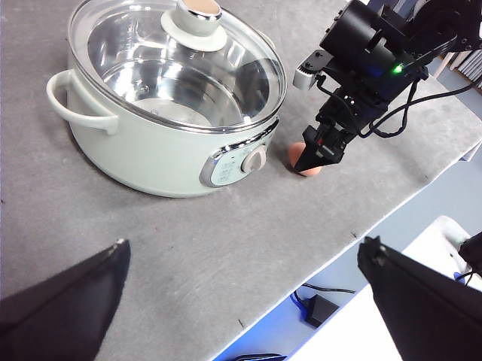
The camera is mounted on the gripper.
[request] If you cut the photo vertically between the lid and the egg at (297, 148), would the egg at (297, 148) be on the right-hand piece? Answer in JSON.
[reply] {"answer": "yes"}
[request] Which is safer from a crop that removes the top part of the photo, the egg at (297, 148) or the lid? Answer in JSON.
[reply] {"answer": "the egg"}
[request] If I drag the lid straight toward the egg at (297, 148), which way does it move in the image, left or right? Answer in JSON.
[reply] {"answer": "right"}
